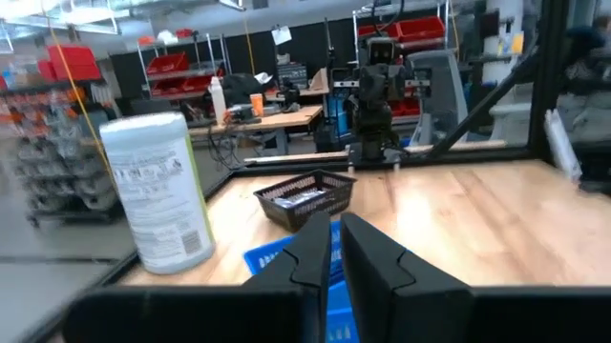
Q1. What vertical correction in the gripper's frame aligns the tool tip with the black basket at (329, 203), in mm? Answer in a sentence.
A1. Move the gripper 173 mm down.

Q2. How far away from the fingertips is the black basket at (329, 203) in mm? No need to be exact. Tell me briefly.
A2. Looks like 424 mm.

